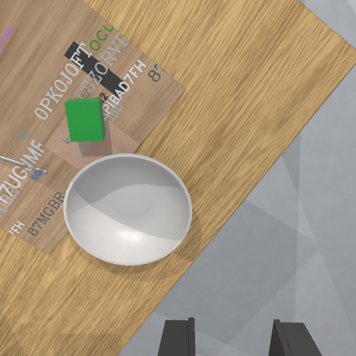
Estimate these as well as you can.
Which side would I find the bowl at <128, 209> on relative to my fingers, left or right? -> left
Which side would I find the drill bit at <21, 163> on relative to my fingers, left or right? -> left
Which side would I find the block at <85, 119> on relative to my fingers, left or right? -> left
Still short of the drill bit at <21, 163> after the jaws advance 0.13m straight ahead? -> Yes
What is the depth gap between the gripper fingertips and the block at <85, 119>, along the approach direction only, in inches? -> 10.2
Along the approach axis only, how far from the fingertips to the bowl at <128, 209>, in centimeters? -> 28.1
